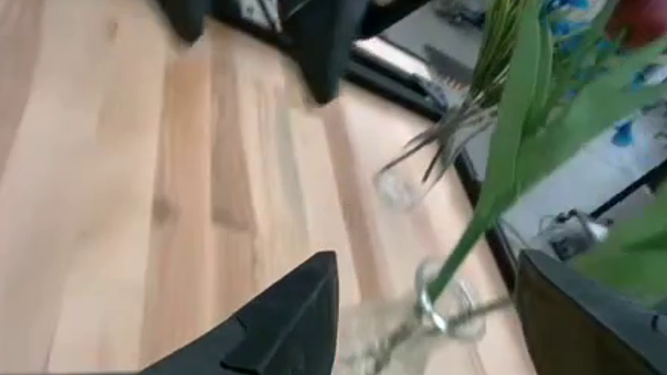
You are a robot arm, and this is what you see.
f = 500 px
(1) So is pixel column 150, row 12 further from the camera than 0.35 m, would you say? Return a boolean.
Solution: true
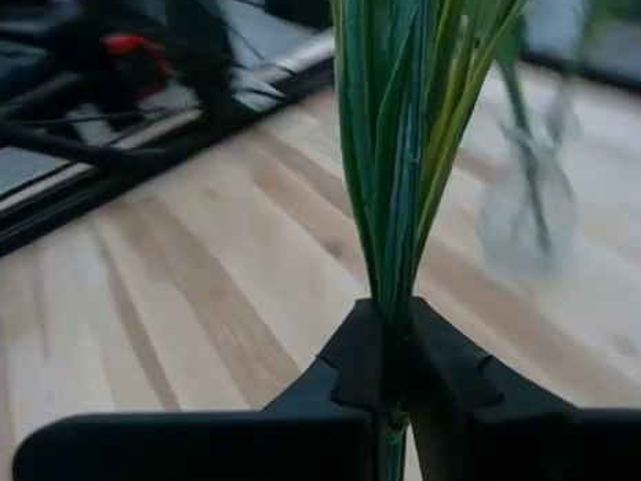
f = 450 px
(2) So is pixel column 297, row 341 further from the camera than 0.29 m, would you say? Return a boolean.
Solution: true
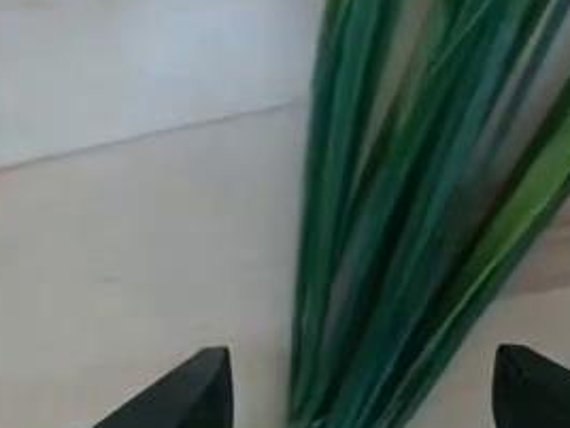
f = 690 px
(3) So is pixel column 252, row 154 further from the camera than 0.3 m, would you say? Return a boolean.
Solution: false
